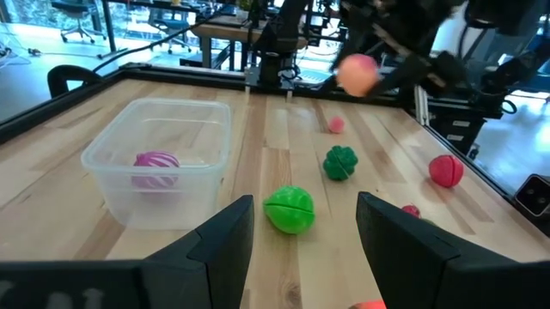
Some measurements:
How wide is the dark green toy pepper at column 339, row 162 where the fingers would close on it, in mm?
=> Just about 43 millimeters.
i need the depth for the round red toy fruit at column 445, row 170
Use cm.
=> I'd estimate 41.4 centimeters.
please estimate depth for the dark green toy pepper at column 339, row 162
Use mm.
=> About 386 millimeters.
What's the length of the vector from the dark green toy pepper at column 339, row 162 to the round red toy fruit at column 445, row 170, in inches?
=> My estimate is 6.6 inches.
